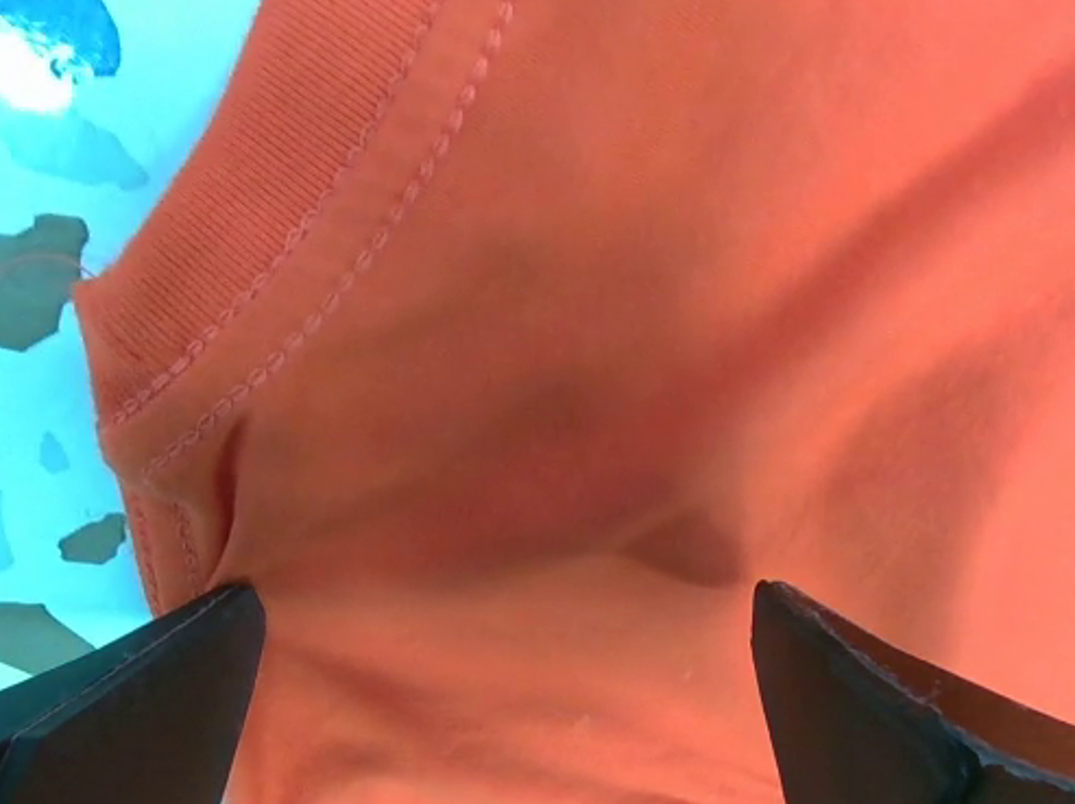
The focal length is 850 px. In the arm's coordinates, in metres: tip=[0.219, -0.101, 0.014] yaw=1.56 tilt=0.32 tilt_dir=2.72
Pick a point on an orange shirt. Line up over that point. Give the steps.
Orange shirt: pixel (594, 277)
Spot straight below the gripper: (500, 589)
Offset right in the image ≈ 0.015 m
Offset up in the image ≈ 0.054 m
Image right, in the arm's axes = (cos(yaw), sin(yaw)) = (cos(1.56), sin(1.56)) = (0.011, 1.000)
Image up, in the arm's axes = (-sin(yaw), cos(yaw)) = (-1.000, 0.011)
Move = offset right × image right + offset up × image up = 0.015 × (0.011, 1.000) + 0.054 × (-1.000, 0.011) = (-0.054, 0.016) m
Target = tip + move = (0.219, -0.101) + (-0.054, 0.016) = (0.165, -0.085) m
Length of the move = √((-0.054)² + 0.016²) = 0.056 m
Already lined up (within 0.02 m)? 0.056 ≥ 0.02, so no
